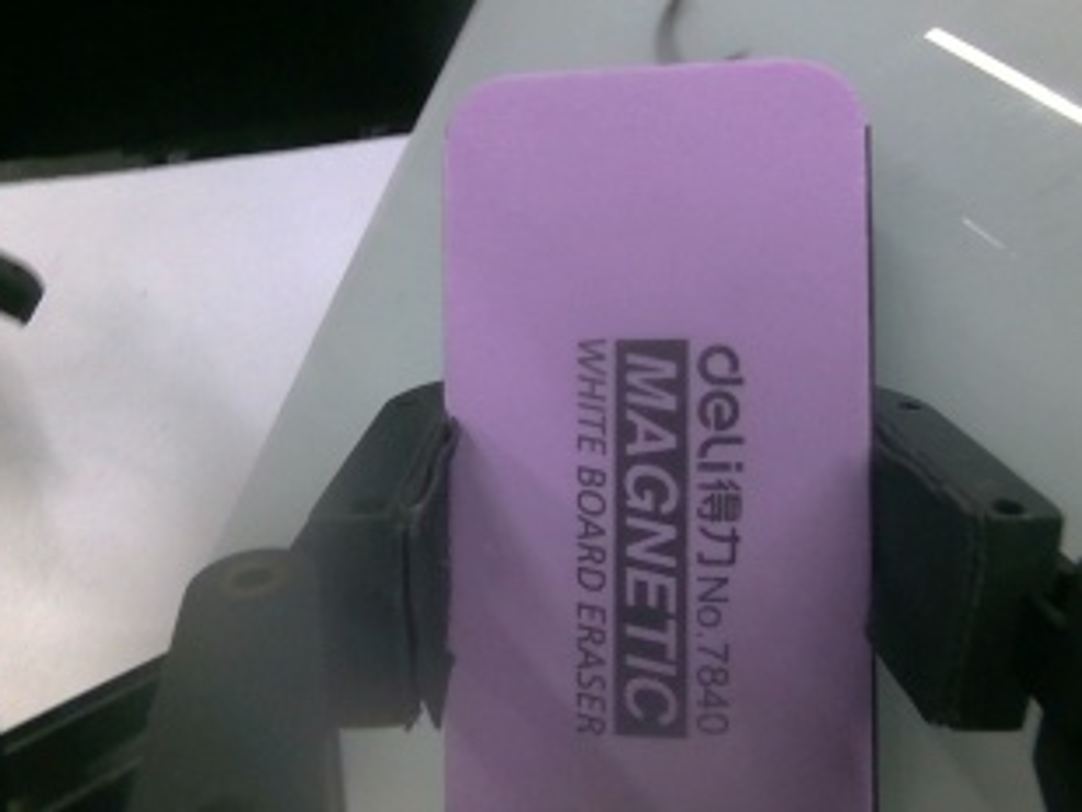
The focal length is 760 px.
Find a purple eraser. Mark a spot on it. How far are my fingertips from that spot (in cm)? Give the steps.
Where the fingertips would meet: at (640, 435), depth ≈ 11.2 cm
Purple eraser: at (660, 239), depth ≈ 8.7 cm
Ahead = object depth − fingertip depth = 8.7 − 11.2 = -2.5 cm
Right of the fingertips ≈ 0.0 cm
Down from the fingertips ≈ -2.4 cm
Distance = √(ahead² + right² + down²) = √((-2.5)² + 0.0² + (-2.4)²) = 3.5 cm
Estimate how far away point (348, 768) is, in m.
0.192
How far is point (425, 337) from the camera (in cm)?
16.9
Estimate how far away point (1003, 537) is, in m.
0.068
